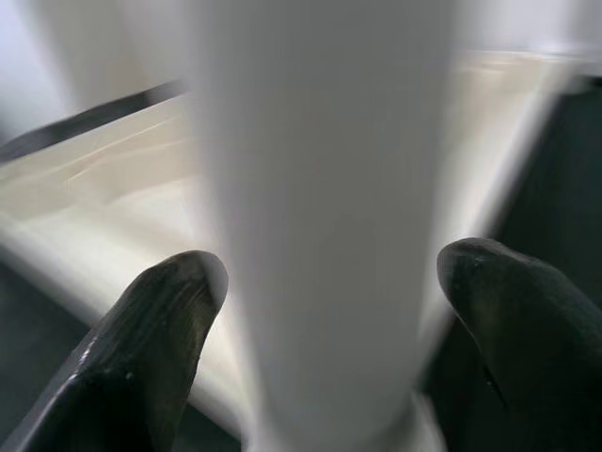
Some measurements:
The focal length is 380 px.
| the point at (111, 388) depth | 56 mm |
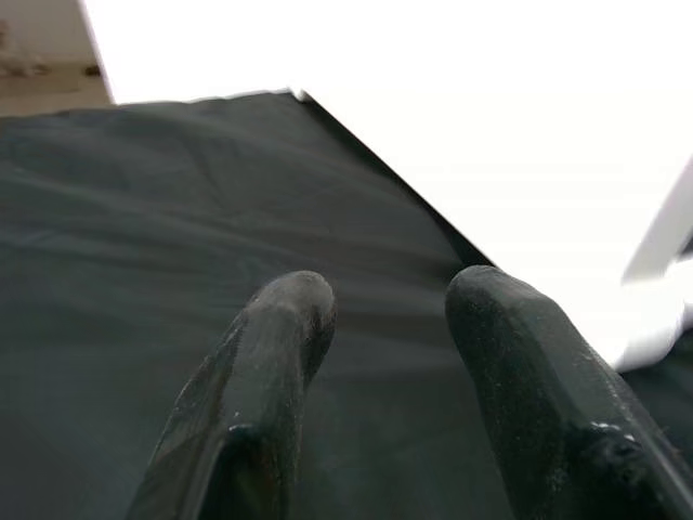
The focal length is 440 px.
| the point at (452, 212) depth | 314 mm |
